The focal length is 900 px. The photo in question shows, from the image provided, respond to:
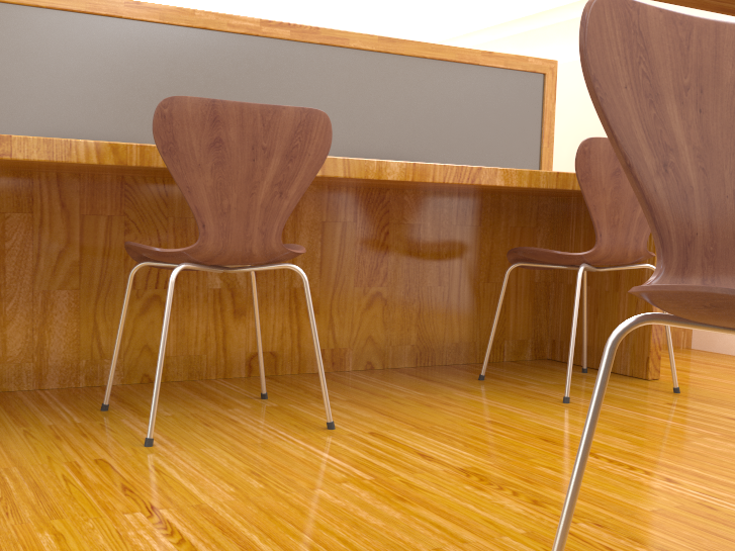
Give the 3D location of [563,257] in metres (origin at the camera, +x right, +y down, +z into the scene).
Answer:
(0.52, -0.05, 2.42)

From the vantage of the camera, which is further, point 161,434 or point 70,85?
point 70,85

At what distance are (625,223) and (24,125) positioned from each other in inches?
62.5

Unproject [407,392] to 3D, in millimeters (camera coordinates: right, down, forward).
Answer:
(108, 315, 2407)

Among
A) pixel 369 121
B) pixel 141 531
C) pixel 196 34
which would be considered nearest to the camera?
pixel 141 531

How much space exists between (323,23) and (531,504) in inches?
206

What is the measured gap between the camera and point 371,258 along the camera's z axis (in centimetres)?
275

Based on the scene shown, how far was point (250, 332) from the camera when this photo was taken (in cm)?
256

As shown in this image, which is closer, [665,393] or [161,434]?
[161,434]

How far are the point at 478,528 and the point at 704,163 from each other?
63 centimetres

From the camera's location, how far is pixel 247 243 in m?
1.86

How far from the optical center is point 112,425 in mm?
1910

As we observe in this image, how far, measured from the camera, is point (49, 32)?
2275mm

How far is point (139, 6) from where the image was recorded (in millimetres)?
2379

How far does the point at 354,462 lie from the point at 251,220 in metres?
0.54

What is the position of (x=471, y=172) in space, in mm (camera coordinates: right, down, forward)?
(270, -268, 2359)

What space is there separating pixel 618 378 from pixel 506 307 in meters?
0.45

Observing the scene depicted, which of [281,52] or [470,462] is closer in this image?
[470,462]

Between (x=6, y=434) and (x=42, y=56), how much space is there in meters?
1.01

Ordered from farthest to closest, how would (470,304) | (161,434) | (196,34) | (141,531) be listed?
(470,304) > (196,34) > (161,434) > (141,531)

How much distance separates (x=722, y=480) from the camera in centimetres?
165

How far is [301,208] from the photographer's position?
2.62 meters

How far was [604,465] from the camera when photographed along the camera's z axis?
1.72 m
